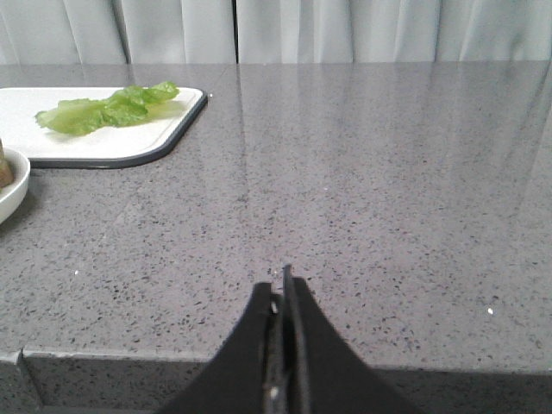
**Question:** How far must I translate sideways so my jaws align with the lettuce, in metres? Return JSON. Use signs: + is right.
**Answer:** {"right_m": -0.202}

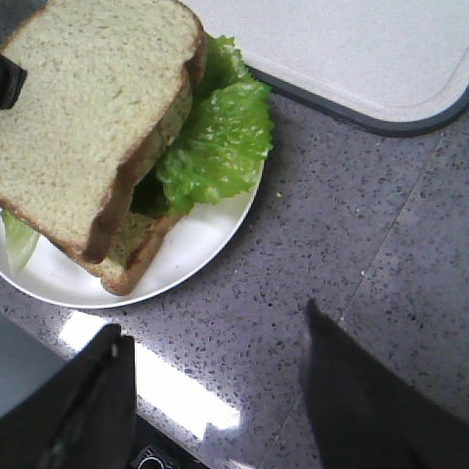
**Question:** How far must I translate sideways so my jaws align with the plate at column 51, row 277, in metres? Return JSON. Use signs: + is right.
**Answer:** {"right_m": -0.094}

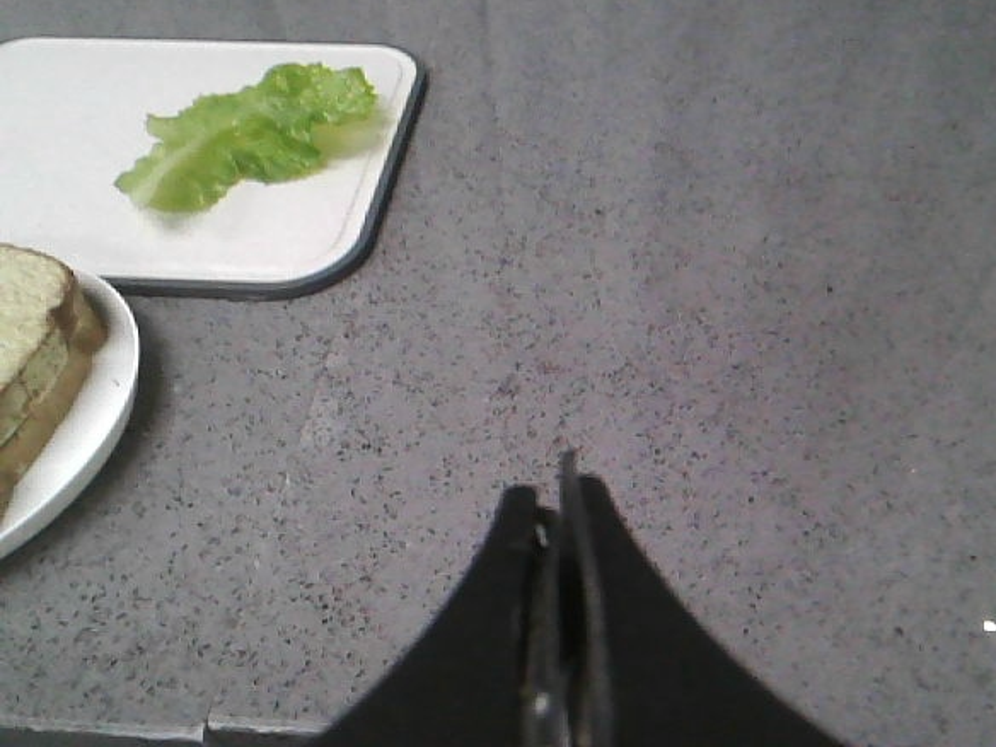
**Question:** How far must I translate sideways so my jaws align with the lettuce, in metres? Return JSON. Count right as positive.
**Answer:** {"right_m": -0.166}

